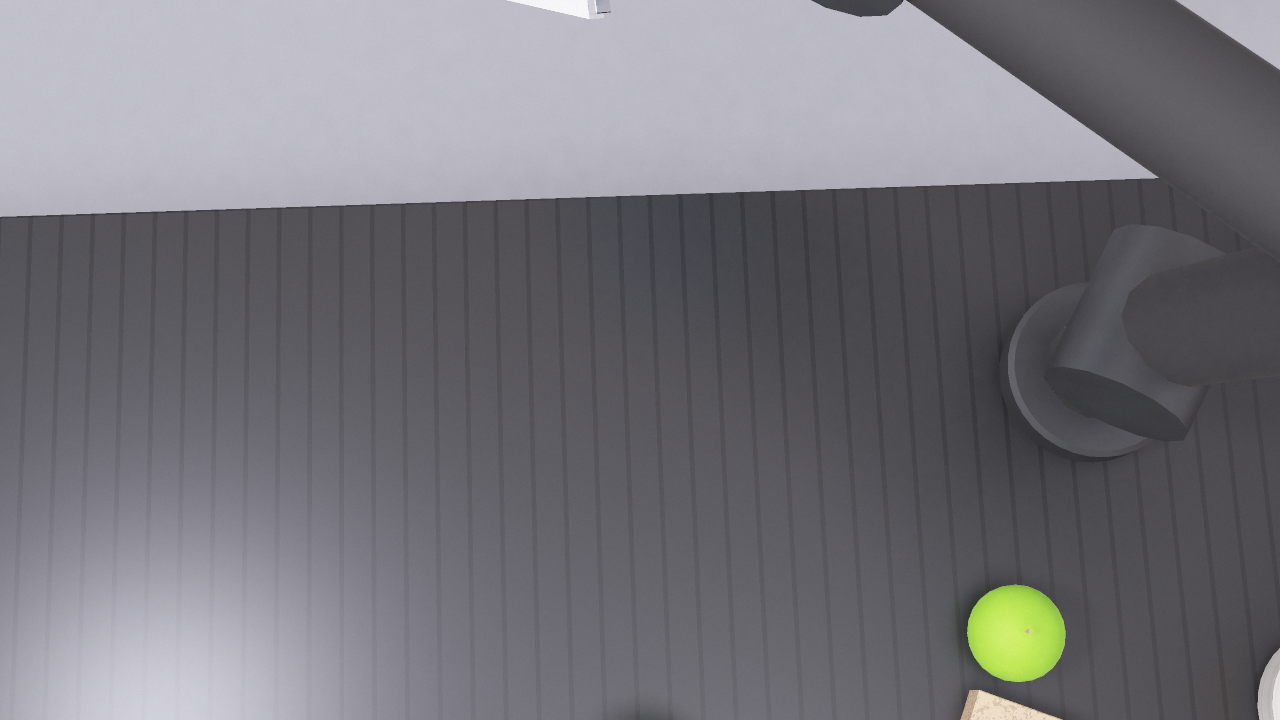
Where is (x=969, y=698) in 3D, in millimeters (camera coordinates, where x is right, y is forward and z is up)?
(232, 1144, -239)

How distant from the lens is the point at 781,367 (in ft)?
3.933

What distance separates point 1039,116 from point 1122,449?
1.084 m

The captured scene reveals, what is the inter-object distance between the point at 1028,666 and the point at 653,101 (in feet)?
3.958

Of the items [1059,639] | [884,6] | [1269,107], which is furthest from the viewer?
[1059,639]

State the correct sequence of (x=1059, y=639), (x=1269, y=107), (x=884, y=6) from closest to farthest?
(x=1269, y=107)
(x=884, y=6)
(x=1059, y=639)

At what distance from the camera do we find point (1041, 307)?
1.174 meters

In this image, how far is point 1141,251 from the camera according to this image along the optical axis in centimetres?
102.7

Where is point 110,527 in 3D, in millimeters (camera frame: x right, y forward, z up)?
(-382, 1171, -121)

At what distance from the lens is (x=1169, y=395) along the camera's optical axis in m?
1.001

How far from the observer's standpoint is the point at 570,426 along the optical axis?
3.900 ft

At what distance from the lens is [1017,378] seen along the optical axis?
116.3 centimetres

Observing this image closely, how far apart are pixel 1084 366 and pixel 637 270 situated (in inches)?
13.81

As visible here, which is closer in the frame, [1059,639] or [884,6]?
[884,6]

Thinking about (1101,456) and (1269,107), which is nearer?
(1269,107)

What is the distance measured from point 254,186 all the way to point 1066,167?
1066mm

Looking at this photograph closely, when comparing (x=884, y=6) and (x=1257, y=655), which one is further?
(x=1257, y=655)

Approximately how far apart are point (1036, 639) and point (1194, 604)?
0.481 feet

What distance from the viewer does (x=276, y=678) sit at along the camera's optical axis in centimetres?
115.1

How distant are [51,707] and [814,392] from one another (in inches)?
23.22

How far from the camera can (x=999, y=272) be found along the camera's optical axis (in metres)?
1.215

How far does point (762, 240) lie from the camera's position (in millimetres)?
1218

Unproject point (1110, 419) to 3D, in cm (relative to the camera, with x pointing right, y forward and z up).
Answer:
(31.3, 107.7, -4.0)
